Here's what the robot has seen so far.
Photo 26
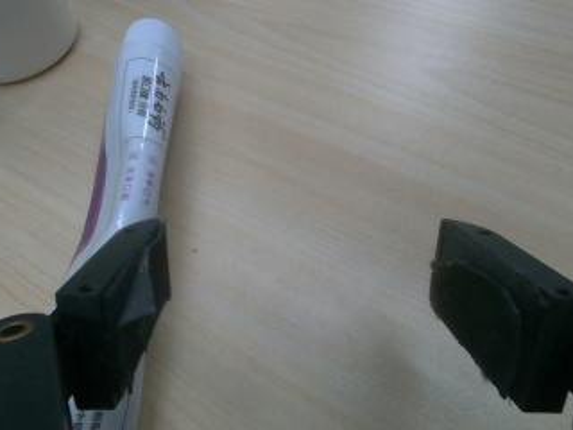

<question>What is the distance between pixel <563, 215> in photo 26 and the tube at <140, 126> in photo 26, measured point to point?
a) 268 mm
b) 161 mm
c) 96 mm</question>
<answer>b)</answer>
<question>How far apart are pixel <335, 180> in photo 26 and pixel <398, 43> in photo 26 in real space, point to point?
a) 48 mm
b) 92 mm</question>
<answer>b)</answer>
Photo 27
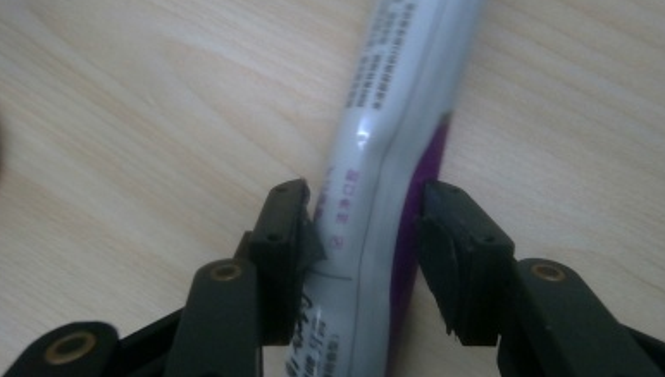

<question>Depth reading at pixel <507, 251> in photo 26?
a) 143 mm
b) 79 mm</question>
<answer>b)</answer>
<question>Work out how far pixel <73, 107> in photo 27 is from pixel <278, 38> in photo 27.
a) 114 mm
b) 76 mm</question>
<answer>b)</answer>
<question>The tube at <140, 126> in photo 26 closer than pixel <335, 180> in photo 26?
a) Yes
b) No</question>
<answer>a)</answer>
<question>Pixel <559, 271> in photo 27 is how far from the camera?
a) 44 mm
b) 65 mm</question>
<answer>b)</answer>
